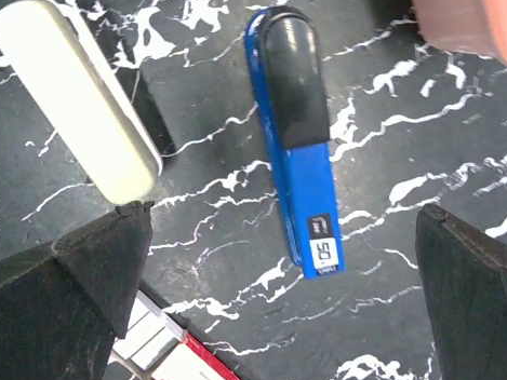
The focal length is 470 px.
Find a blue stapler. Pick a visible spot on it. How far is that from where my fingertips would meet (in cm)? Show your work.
Where the fingertips would meet: pixel (279, 212), depth ≈ 14.9 cm
Blue stapler: pixel (279, 39), depth ≈ 20.8 cm
Ahead = object depth − fingertip depth = 20.8 − 14.9 = 5.9 cm
Right of the fingertips ≈ -0.3 cm
Down from the fingertips ≈ -7.0 cm
Distance = √(ahead² + right² + down²) = √(5.9² + (-0.3)² + (-7.0)²) = 9.2 cm
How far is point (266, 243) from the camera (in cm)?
28.8
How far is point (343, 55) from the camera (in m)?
0.276
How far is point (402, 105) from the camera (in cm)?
28.7
